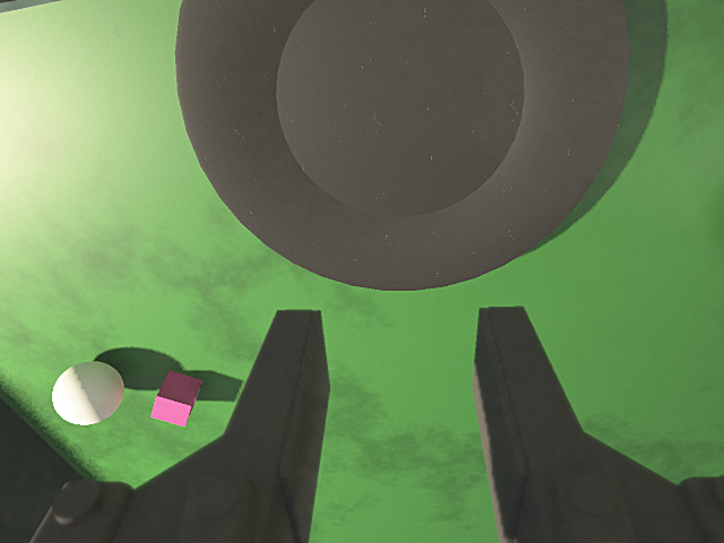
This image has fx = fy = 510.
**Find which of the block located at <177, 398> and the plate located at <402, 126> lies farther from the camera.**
The block

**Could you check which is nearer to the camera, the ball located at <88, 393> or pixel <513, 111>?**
Pixel <513, 111>

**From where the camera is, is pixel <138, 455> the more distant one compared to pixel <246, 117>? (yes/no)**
Yes

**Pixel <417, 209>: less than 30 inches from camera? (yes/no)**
Yes

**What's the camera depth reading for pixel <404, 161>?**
12.2 inches

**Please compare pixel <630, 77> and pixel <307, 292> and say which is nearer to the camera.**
Pixel <630, 77>

